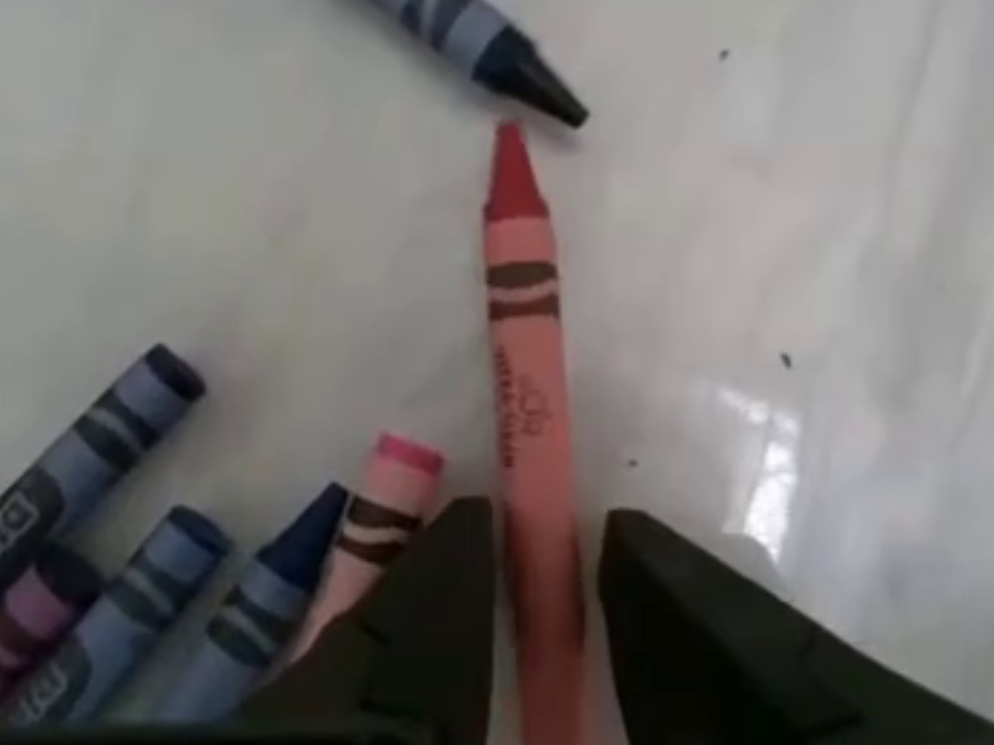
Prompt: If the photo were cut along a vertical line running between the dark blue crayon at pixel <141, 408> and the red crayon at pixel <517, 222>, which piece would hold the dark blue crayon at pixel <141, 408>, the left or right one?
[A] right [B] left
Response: B

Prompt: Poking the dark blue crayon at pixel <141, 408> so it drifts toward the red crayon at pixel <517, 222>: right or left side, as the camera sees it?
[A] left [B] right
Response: A

